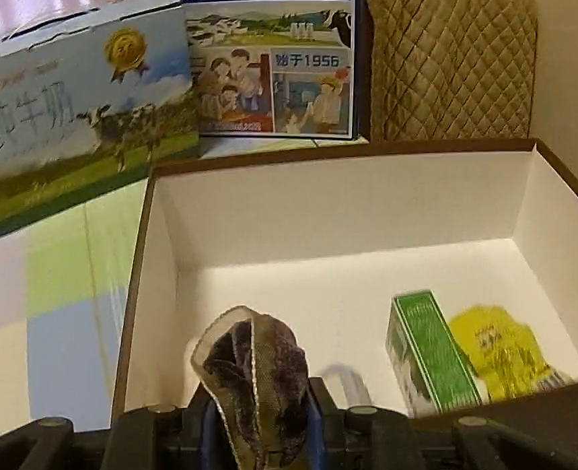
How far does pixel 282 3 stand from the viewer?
21.05 inches

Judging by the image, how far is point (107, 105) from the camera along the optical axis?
0.508m

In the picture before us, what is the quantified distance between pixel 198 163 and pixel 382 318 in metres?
0.197

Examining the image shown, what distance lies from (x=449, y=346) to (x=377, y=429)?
0.240 meters

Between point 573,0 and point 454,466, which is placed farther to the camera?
point 573,0

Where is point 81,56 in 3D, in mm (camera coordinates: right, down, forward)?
(-209, -185, 461)

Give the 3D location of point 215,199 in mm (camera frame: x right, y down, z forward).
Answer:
(-61, -30, 414)

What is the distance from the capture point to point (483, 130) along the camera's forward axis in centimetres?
86.7

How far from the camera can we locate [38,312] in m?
0.423

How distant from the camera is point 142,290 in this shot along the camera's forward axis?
0.303 metres

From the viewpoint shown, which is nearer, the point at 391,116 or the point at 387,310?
the point at 387,310

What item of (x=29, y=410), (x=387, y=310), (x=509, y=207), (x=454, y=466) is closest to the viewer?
(x=454, y=466)

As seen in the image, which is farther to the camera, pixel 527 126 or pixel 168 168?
pixel 527 126

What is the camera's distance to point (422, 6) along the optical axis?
695mm

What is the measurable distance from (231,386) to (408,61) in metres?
0.699

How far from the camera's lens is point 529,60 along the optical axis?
2.758 ft

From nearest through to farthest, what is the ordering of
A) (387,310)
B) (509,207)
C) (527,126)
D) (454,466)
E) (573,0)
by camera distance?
(454,466) < (387,310) < (509,207) < (573,0) < (527,126)

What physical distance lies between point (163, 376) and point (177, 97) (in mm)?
350

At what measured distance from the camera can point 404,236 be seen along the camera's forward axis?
464 millimetres

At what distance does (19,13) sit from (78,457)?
1461mm

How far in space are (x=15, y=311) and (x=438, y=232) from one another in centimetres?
41.0

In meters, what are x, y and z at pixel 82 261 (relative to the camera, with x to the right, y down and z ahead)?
(-0.207, 0.025, 0.475)

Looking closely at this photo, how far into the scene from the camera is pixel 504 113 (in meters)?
0.873
